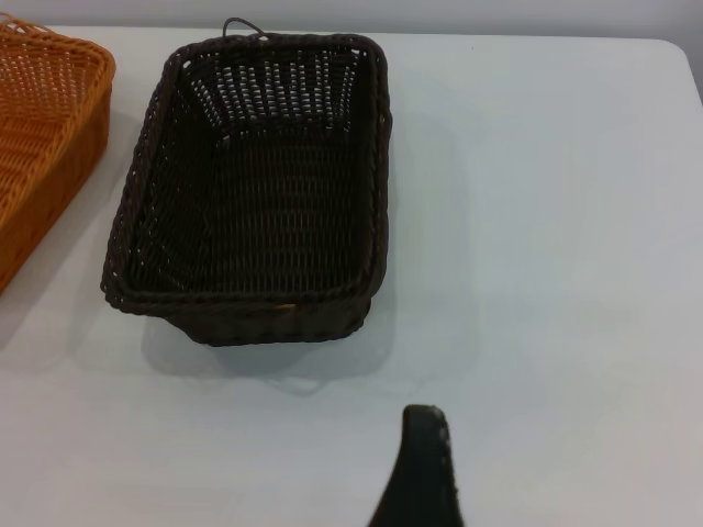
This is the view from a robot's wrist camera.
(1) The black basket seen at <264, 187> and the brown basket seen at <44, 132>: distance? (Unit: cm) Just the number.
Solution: 24.0
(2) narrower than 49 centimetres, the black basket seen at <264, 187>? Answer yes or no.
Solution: yes
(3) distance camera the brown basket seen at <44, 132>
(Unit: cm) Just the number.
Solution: 67.0
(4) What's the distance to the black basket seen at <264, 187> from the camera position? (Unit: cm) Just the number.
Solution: 61.2
